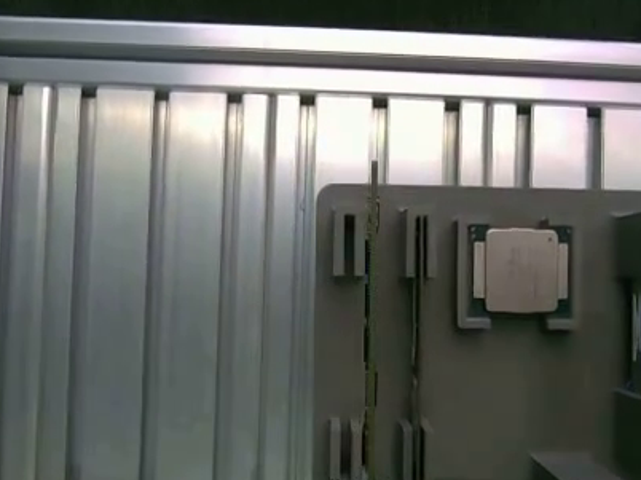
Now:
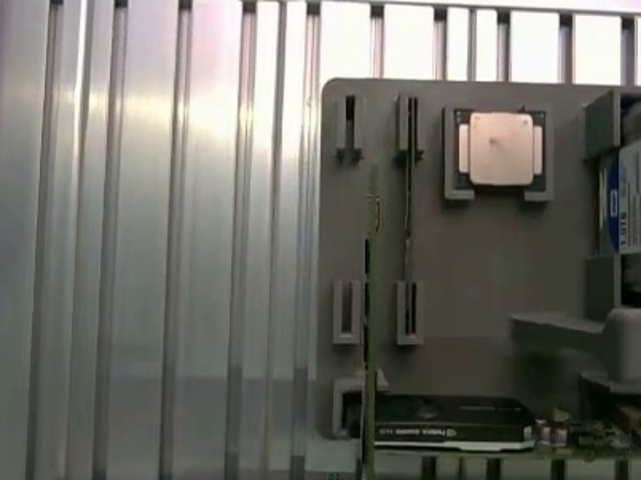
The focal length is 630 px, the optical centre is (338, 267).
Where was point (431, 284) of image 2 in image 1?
[440, 420]
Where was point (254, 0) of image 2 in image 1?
[240, 93]
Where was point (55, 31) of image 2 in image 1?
[14, 127]
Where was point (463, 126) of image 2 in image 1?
[478, 244]
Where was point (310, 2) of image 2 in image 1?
[303, 94]
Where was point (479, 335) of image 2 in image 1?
[494, 477]
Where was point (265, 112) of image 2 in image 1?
[253, 220]
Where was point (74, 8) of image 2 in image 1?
[35, 103]
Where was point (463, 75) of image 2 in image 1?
[477, 177]
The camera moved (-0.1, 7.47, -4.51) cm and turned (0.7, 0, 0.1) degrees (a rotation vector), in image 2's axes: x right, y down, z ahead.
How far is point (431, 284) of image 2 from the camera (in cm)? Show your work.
Same point in image 1: (440, 420)
Lens distortion: small
With the camera's turn undone = (440, 420) rotated by (-0.7, 0, -0.1) degrees = (441, 428)
Parallax in y = 428 - 284 = 144 px
Pixels from centre = 428 - 267 = 161 px
Depth = (focal length * move down - pixels from centre * move ahead) / parallax = (630 * 7.47 - 161 * (-4.51)) / 144 = (4706.1 - (-726.11)) / 144 = 5432.21 / 144 = 37.7 cm
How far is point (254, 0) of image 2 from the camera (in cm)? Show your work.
Same point in image 1: (240, 93)
Lens distortion: small
With the camera's turn undone = (240, 93) rotated by (-0.7, 0, -0.1) degrees = (240, 101)
Parallax in y = 101 - 0 = 101 px
Pixels from centre = 101 - 267 = -166 px
Depth = (focal length * move down - pixels from centre * move ahead) / parallax = (630 * 7.47 - (-166) * (-4.51)) / 101 = (4706.1 - 748.66) / 101 = 3957.44 / 101 = 39.2 cm
